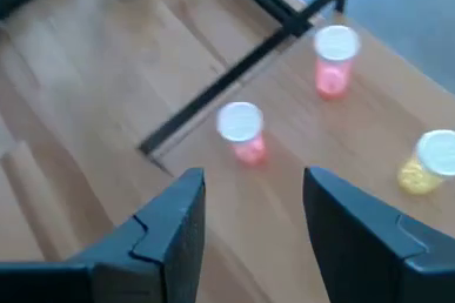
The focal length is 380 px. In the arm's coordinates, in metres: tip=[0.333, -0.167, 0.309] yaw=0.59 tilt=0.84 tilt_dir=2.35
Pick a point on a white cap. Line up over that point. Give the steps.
White cap: at (241, 116)
Spot straight below the gripper: (290, 251)
Error right in the picture ≈ -0.021 m
Error up in the picture ≈ 0.073 m
Picture right, in the arm's axes = (cos(yaw), sin(yaw)) = (cos(0.59), sin(0.59)) = (0.831, 0.556)
Picture up, in the arm's axes = (-sin(yaw), cos(yaw)) = (-0.556, 0.831)
Move = error right * picture right + error up * picture up = -0.021 * (0.831, 0.556) + 0.073 * (-0.556, 0.831) = (-0.058, 0.049) m
Target = tip + move = (0.333, -0.167) + (-0.058, 0.049) = (0.275, -0.118) m
Distance to move = sqrt((-0.058)^2 + 0.049^2) = 0.076 m
Lined up already (within 0.02 m)? 0.076 >= 0.02, so no
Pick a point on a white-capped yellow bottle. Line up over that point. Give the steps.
White-capped yellow bottle: at (442, 159)
Spot straight below the gripper: (290, 251)
Error right in the picture ≈ 0.087 m
Error up in the picture ≈ 0.039 m
Picture right, in the arm's axes = (cos(yaw), sin(yaw)) = (cos(0.59), sin(0.59)) = (0.831, 0.556)
Picture up, in the arm's axes = (-sin(yaw), cos(yaw)) = (-0.556, 0.831)
Move = error right * picture right + error up * picture up = 0.087 * (0.831, 0.556) + 0.039 * (-0.556, 0.831) = (0.051, 0.081) m
Target = tip + move = (0.333, -0.167) + (0.051, 0.081) = (0.384, -0.086) m
Distance to move = sqrt(0.051^2 + 0.081^2) = 0.096 m
Lined up already (within 0.02 m)? 0.096 >= 0.02, so no
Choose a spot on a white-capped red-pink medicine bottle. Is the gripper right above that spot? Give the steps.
White-capped red-pink medicine bottle: at (335, 40)
Spot straight below the gripper: (290, 251)
Error right in the picture ≈ 0.042 m
Error up in the picture ≈ 0.121 m
Picture right, in the arm's axes = (cos(yaw), sin(yaw)) = (cos(0.59), sin(0.59)) = (0.831, 0.556)
Picture up, in the arm's axes = (-sin(yaw), cos(yaw)) = (-0.556, 0.831)
Move = error right * picture right + error up * picture up = 0.042 * (0.831, 0.556) + 0.121 * (-0.556, 0.831) = (-0.032, 0.124) m
Target = tip + move = (0.333, -0.167) + (-0.032, 0.124) = (0.301, -0.043) m
Distance to move = sqrt((-0.032)^2 + 0.124^2) = 0.128 m
Lined up (within 0.02 m)? 0.128 >= 0.02, so no
